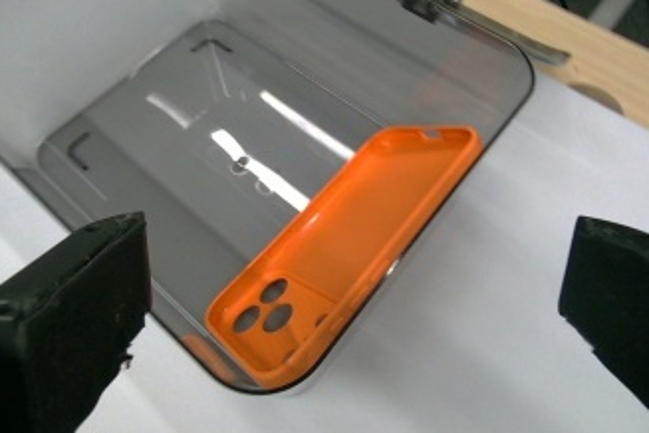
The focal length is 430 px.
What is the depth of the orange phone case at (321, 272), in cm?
20.8
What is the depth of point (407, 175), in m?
0.24
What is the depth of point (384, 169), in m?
0.25
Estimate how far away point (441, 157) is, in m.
0.23
